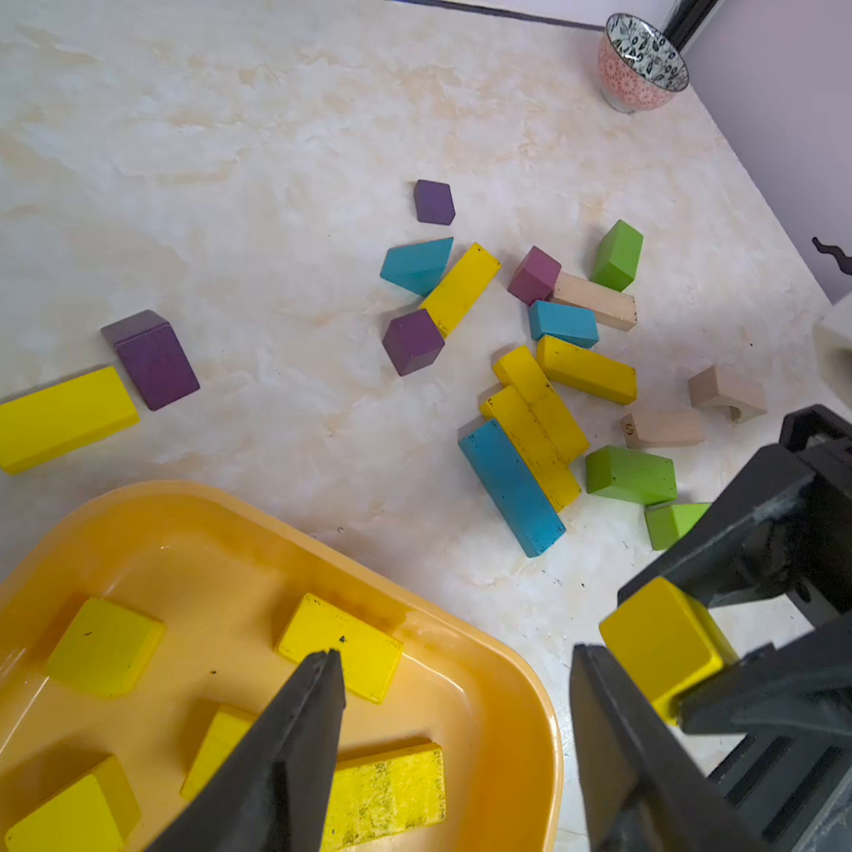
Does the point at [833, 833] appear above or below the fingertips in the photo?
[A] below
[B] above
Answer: A
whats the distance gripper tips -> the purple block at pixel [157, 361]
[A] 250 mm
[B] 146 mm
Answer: A
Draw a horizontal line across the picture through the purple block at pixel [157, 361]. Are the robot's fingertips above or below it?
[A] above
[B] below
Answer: B
